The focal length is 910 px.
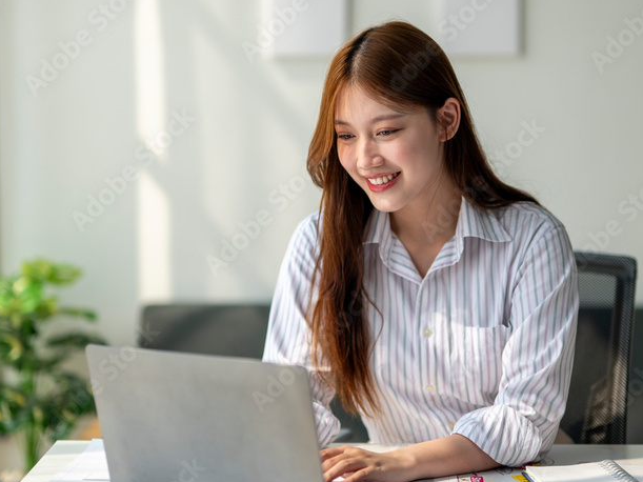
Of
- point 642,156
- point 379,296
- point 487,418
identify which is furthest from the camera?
point 642,156

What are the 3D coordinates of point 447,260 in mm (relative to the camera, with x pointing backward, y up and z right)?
(-1551, -33, 216)

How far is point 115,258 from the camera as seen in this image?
2.80 metres

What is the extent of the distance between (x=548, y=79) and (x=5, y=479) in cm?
193

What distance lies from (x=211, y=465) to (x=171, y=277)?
1778mm

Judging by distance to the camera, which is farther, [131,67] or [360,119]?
[131,67]

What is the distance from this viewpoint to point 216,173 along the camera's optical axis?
2.76 m

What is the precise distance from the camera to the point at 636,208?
2680mm

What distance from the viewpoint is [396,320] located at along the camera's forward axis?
5.14 ft

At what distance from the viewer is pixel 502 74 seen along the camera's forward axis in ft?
8.75

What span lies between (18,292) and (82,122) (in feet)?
1.78

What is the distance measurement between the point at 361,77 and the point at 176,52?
1.41 m

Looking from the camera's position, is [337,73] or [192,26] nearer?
[337,73]

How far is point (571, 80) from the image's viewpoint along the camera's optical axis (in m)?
2.66

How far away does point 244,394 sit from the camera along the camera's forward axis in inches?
39.5

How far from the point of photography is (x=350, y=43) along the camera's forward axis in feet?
4.91

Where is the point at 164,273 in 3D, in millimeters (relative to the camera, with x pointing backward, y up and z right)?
(-2800, -97, -476)

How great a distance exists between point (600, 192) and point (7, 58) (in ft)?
5.98

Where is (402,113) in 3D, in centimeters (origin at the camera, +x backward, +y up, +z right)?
(-147, 21, 13)

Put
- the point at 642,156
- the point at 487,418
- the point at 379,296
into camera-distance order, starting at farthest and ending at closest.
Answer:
1. the point at 642,156
2. the point at 379,296
3. the point at 487,418

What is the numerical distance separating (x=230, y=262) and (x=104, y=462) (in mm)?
1468

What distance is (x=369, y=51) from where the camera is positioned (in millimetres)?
1466

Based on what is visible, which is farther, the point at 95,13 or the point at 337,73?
the point at 95,13
